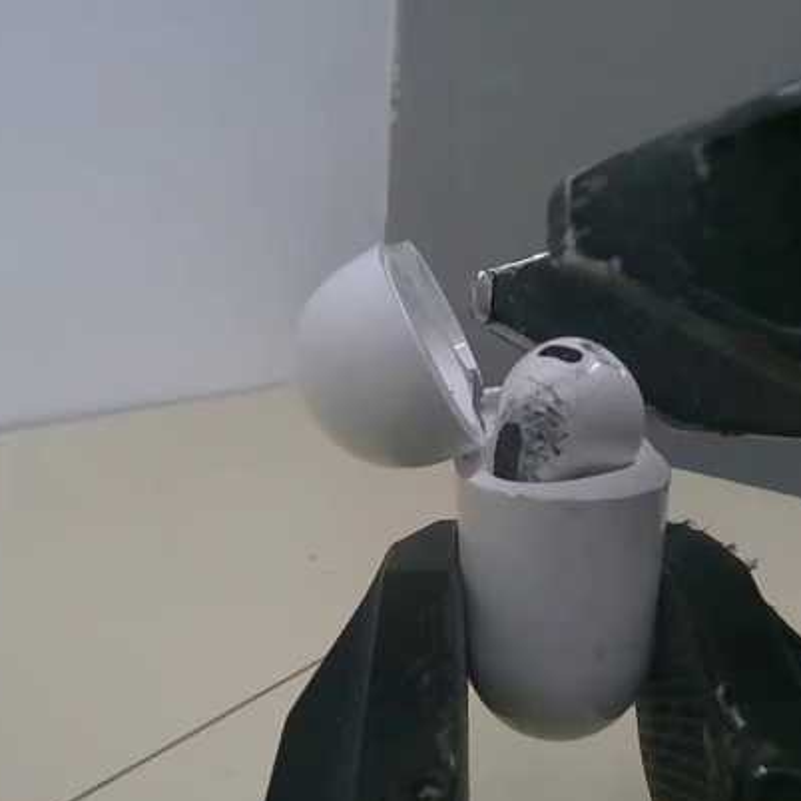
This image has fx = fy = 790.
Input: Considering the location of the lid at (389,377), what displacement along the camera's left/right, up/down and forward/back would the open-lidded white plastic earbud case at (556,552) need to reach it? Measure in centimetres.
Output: left: 1.4 cm, then up: 1.5 cm, then back: 0.1 cm
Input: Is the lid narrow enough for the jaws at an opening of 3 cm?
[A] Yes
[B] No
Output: A
